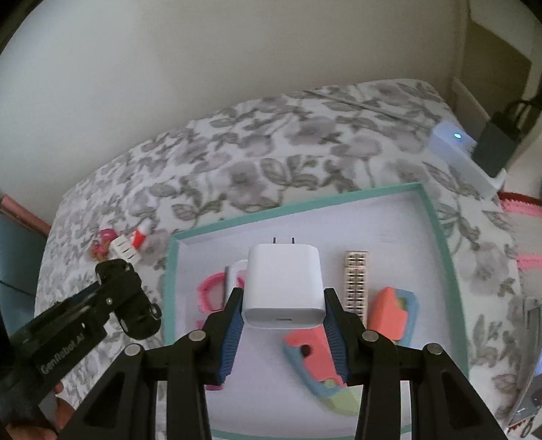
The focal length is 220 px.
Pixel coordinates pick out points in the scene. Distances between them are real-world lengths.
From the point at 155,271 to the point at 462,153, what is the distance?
43.6 centimetres

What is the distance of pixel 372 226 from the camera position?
0.701ft

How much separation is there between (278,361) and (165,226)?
246 millimetres

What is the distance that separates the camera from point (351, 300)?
0.18 metres

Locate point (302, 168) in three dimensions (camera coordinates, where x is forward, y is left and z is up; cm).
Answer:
(26.8, -3.8, 6.4)

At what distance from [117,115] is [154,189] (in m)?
0.32

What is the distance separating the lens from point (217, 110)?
1.467 ft

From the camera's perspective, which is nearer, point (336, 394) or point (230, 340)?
point (230, 340)

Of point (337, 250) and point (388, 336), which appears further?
point (337, 250)

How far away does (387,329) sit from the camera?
14.9 centimetres

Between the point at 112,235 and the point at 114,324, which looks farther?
the point at 112,235

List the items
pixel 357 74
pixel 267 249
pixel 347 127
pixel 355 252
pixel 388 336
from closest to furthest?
pixel 267 249 < pixel 388 336 < pixel 355 252 < pixel 347 127 < pixel 357 74

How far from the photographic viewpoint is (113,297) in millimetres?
114

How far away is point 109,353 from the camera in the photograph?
24.8 cm

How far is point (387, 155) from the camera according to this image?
0.24 metres

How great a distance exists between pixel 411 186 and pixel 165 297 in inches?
11.42

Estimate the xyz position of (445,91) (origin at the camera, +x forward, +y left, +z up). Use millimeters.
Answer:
(322, -381, 299)

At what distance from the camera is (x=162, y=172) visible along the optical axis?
1.245 feet

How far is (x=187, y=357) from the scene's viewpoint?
63 millimetres

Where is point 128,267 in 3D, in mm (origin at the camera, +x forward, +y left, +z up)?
(156, 119, -37)

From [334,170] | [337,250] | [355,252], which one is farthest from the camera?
[334,170]

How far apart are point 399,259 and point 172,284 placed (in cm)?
24.9

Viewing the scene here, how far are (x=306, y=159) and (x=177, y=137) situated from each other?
300 millimetres
